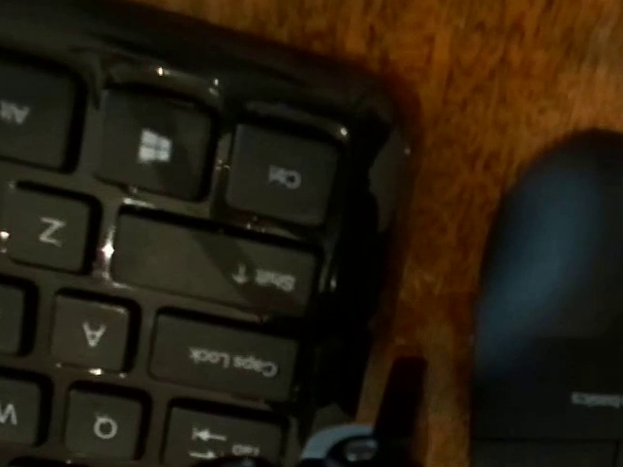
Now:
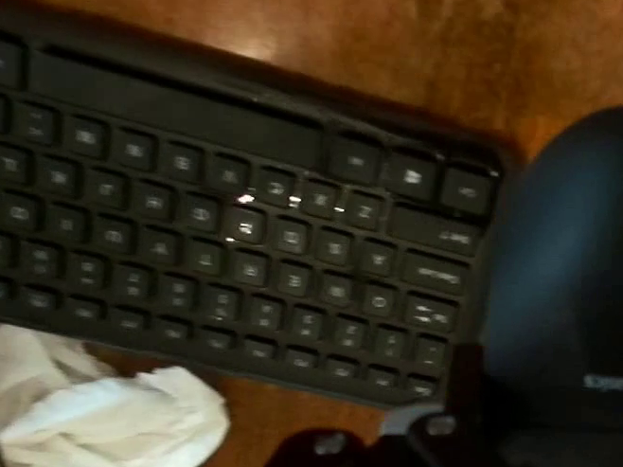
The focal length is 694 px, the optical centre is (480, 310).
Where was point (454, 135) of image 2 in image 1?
[249, 56]
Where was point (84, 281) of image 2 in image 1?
out of view
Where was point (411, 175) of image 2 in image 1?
[152, 144]
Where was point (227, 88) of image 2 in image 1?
out of view
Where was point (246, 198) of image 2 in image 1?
out of view
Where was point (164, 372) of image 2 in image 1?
out of view
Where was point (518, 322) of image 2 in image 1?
moved
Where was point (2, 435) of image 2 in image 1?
out of view
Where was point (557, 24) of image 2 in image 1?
out of view
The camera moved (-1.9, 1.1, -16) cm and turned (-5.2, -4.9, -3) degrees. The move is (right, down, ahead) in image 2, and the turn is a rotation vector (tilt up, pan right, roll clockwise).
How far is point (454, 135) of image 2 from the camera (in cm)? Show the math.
In image 1: (249, 56)
Lens distortion: small
With the camera's turn undone = (249, 56) rotated by (5.2, 4.9, 3) degrees = (321, -21)
Parallax in y = -21 - 135 = -156 px
Pixels from centre = -21 - 310 = -331 px
Depth = (focal length * move down - pixels from centre * move ahead) / parallax = (694 * 1.1 - (-331) * (-16)) / (-156) = (763.4 - 5296) / (-156) = -4532.6 / (-156) = 29.1 cm
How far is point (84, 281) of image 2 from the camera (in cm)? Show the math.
In image 1: out of view, so can't triangulate
Estimated depth ≈ 30.0 cm
